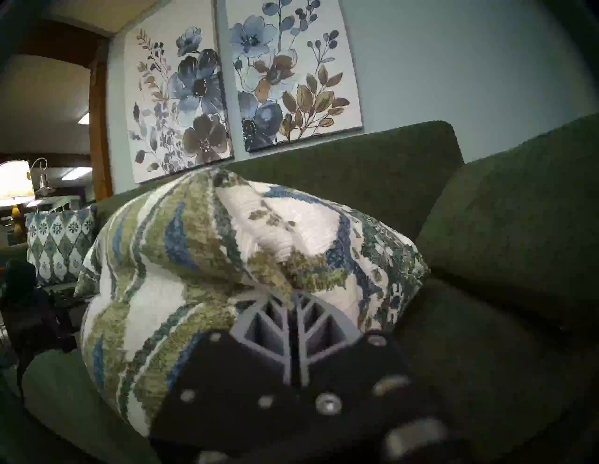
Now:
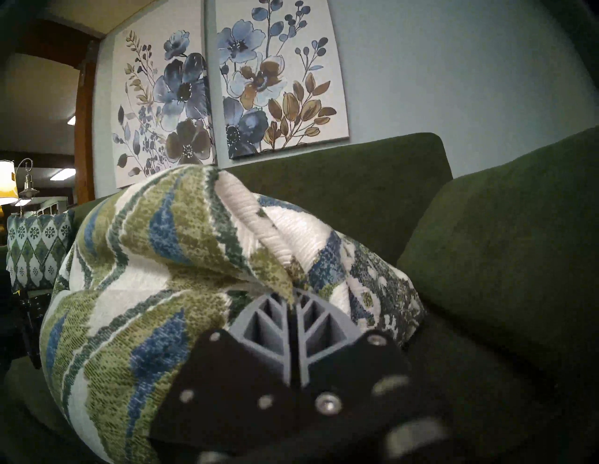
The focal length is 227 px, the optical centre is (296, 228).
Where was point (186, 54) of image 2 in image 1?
[199, 51]
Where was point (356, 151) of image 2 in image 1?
[370, 140]
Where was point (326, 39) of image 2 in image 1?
[337, 32]
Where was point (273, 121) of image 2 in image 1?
[288, 113]
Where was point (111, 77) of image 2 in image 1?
[124, 75]
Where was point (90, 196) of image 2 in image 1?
[109, 192]
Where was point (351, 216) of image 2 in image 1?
[369, 202]
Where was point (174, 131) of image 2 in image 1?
[191, 126]
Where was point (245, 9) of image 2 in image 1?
[255, 4]
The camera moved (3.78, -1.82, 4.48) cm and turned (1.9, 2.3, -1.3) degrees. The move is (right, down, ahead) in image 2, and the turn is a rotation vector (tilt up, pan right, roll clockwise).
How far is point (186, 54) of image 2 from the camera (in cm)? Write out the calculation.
Same point in image 1: (199, 51)
Lens distortion: too large to triangulate
Depth by eye ≈ 114.3 cm
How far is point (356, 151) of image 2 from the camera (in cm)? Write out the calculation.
Same point in image 1: (370, 140)
Lens distortion: small
With the camera's turn undone = (370, 140) rotated by (-1.9, -2.3, 1.3) degrees = (361, 151)
Disparity in x = 361 − 356 = 5 px, too small to triangulate
Depth by eye ≈ 70.0 cm
